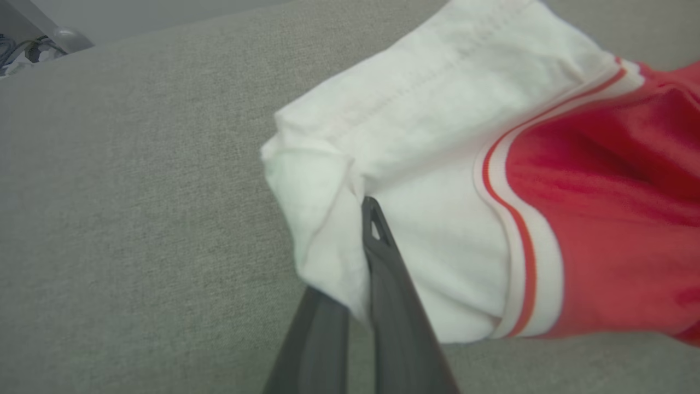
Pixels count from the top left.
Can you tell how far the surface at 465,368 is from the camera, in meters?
0.111 m or so.

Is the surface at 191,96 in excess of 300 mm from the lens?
no

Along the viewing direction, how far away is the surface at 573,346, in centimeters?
11.3 cm.

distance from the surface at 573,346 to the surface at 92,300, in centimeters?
~22.6 cm

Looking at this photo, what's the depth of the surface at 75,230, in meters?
The depth is 0.138 m.

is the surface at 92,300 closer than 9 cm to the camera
no

